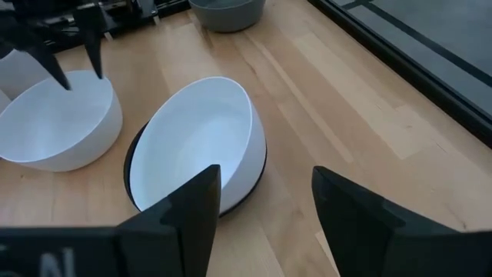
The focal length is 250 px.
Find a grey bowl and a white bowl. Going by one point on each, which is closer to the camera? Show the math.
Grey bowl: at (226, 15), depth ≈ 45.0 cm
White bowl: at (202, 133), depth ≈ 30.2 cm
Compare the depths: 30.2 < 45.0
Closer: white bowl
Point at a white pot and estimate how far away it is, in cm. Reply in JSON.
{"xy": [23, 72], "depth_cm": 44.1}
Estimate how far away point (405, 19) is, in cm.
188.5
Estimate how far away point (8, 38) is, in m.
0.27
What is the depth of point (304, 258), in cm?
25.0
